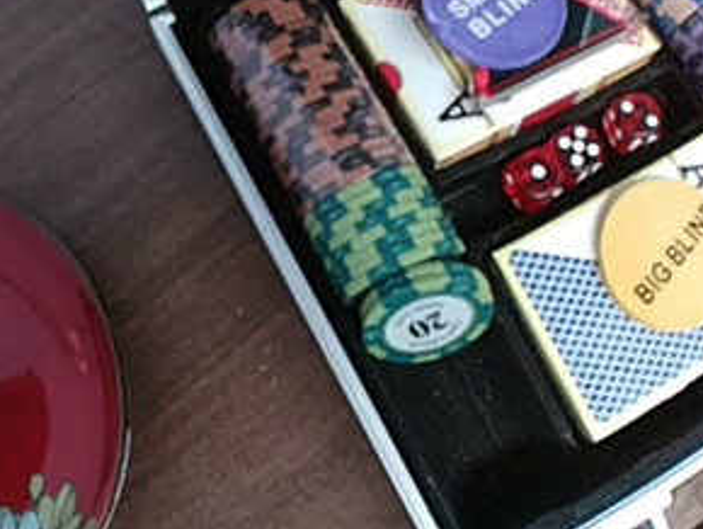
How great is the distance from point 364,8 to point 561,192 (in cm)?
8.8

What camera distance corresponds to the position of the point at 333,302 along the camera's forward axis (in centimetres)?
23.4

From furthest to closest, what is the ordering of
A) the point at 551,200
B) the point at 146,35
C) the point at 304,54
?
1. the point at 146,35
2. the point at 551,200
3. the point at 304,54

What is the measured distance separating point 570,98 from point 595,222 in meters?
0.044

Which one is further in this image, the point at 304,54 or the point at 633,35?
the point at 633,35

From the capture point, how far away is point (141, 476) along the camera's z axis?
0.250 meters

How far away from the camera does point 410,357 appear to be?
0.247 meters

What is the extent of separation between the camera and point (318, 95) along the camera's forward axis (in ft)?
0.763

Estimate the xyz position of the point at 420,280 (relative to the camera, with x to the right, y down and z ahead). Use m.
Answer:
(0.019, 0.004, 0.223)

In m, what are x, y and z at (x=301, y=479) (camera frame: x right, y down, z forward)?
(-0.015, 0.067, 0.251)

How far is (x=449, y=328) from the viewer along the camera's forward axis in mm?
240

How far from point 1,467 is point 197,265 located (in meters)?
0.094

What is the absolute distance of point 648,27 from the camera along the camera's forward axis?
0.850ft

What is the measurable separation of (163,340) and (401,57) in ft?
0.393

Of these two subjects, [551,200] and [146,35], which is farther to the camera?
[146,35]

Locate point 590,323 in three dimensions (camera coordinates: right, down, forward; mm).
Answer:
(71, 18, 237)

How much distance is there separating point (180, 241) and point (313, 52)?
0.079 m

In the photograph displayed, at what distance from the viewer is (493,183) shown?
26.7cm

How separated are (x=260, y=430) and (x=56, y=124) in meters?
0.131

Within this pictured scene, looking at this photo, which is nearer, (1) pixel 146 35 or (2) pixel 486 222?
(2) pixel 486 222

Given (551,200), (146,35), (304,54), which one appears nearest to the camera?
(304,54)

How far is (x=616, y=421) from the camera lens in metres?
0.231

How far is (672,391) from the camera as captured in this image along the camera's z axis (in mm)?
233
